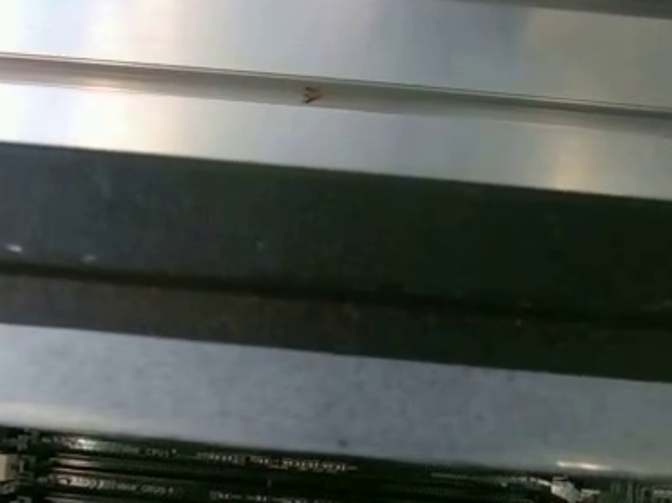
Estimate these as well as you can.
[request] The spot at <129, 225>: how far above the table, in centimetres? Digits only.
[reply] 18.1
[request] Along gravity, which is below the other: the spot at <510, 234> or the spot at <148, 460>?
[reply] spot at <148, 460>
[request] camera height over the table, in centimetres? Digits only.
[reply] 22.7
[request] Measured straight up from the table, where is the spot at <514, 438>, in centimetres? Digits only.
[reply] 18.0
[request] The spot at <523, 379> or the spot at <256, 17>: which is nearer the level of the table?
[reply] spot at <256, 17>
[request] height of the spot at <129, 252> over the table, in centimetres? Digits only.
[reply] 18.1
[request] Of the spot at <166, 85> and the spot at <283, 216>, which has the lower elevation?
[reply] spot at <166, 85>
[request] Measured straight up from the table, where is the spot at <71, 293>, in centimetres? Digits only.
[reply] 17.9
